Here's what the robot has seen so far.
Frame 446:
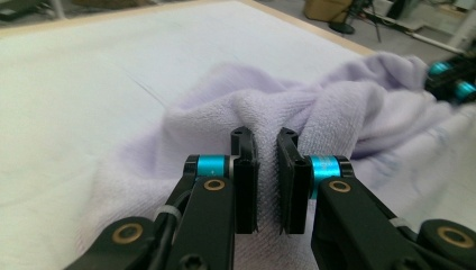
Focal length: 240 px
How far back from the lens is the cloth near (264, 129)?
9.7 cm

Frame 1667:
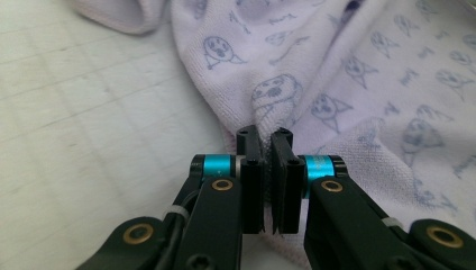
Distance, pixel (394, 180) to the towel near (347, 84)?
7.3 cm

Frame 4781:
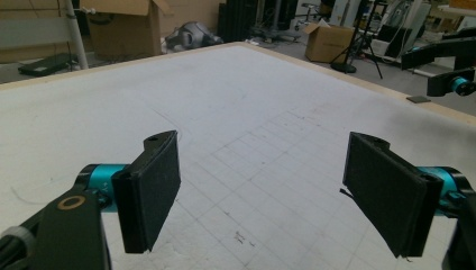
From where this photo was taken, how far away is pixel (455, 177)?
7.3 cm

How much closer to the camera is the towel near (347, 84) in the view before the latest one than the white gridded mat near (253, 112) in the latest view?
15.8 cm

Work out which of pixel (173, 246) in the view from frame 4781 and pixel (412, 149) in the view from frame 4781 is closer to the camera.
pixel (173, 246) in the view from frame 4781

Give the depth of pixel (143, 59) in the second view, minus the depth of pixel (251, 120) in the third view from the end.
4.5 cm

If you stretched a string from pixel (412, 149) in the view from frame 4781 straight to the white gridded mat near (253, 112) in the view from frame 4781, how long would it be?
19.3 cm

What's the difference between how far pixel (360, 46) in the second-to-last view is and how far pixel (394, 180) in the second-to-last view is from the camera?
7.6 cm

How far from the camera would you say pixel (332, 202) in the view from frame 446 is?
6.2 cm

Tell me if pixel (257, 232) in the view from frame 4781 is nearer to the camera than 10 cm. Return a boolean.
false

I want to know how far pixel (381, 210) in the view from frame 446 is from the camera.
6.4 cm

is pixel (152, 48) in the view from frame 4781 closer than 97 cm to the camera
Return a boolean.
false

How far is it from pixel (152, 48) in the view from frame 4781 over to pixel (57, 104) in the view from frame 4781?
208.9 cm

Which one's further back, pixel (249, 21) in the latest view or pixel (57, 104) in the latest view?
pixel (249, 21) in the latest view

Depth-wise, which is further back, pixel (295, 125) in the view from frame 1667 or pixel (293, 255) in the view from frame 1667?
pixel (295, 125) in the view from frame 1667

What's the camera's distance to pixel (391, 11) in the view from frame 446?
267.8 cm

